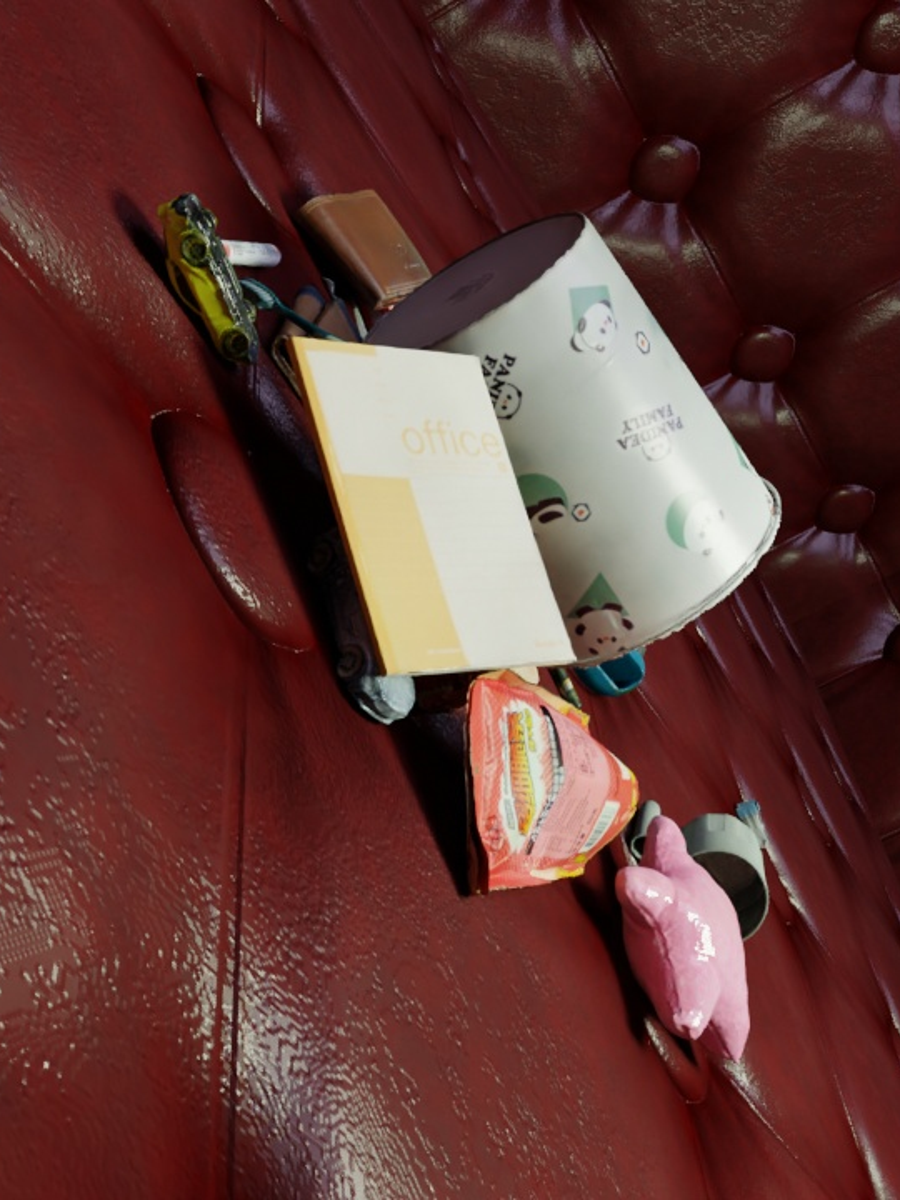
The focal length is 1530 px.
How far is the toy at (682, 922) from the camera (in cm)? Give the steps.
Edges: (661, 814), (700, 1046)
True size ≈ 16.6 cm
Size in the image = sqrt((700 - 661)^2 + (1046 - 814)^2) = 235 px
Depth = focal length * true size / size in the image = 1530 * 16.6 / 235 = 108.1 cm
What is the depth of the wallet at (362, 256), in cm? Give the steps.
Edges: (320, 195), (397, 303)
True size ≈ 10.8 cm
Size in the image = sqrt((397 - 320)^2 + (303 - 195)^2) = 133 px
Depth = focal length * true size / size in the image = 1530 * 10.8 / 133 = 124.2 cm
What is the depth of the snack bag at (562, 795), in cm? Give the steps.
Edges: (510, 672), (510, 889)
True size ≈ 13.2 cm
Size in the image = 889 - 672 = 217 px
Depth = focal length * true size / size in the image = 1530 * 13.2 / 217 = 93.1 cm
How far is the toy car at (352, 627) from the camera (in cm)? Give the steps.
Edges: (312, 544), (403, 720)
True size ≈ 11.1 cm
Size in the image = sqrt((403 - 312)^2 + (720 - 544)^2) = 198 px
Depth = focal length * true size / size in the image = 1530 * 11.1 / 198 = 85.8 cm
